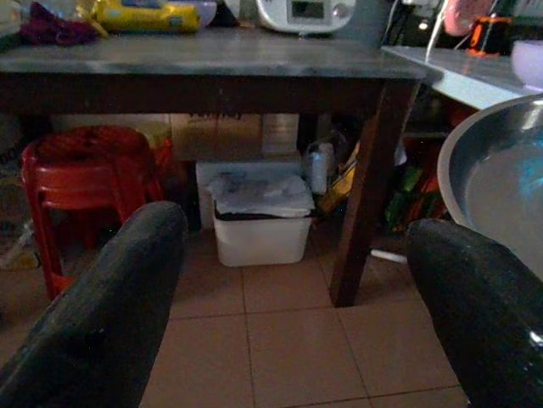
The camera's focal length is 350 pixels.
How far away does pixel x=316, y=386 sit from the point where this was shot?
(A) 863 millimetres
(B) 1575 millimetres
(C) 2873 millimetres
(A)
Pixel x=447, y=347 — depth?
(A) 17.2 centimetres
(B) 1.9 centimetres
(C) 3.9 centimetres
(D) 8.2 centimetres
(D)
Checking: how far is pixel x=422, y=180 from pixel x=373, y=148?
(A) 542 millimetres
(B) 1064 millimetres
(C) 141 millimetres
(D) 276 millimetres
(A)
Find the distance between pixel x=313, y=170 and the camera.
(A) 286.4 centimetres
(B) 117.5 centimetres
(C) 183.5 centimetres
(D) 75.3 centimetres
(B)
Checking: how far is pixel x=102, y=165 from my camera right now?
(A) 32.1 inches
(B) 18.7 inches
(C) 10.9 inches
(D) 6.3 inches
(A)
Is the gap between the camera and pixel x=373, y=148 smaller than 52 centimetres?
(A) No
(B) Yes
(A)
